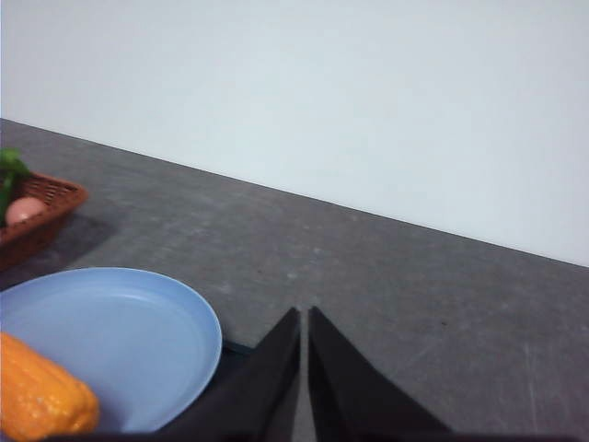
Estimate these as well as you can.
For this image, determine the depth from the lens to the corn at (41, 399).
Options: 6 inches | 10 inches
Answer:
10 inches
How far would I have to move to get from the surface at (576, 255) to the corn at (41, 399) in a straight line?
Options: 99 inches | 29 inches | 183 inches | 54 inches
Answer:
29 inches
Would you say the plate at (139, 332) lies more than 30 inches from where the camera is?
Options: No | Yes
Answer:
No
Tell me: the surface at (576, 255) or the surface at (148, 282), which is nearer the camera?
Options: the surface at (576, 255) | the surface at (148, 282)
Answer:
the surface at (148, 282)
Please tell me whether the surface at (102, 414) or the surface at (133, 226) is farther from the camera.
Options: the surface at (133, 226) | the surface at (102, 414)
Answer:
the surface at (133, 226)
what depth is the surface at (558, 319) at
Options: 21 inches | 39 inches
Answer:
21 inches
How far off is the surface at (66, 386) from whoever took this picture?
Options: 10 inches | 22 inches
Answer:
10 inches
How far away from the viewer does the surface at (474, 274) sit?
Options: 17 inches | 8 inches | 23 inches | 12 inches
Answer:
23 inches
